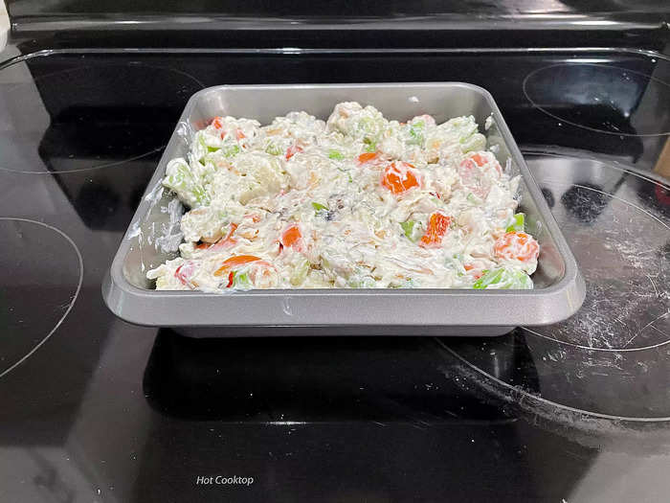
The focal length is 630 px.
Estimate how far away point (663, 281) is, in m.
0.380
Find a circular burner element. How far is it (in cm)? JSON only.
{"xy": [610, 255], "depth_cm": 39.8}
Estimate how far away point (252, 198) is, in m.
0.425
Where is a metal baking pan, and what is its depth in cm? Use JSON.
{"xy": [340, 305], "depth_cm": 30.0}
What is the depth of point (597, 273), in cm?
38.5
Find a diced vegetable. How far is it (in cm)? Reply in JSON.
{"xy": [503, 280], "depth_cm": 32.0}
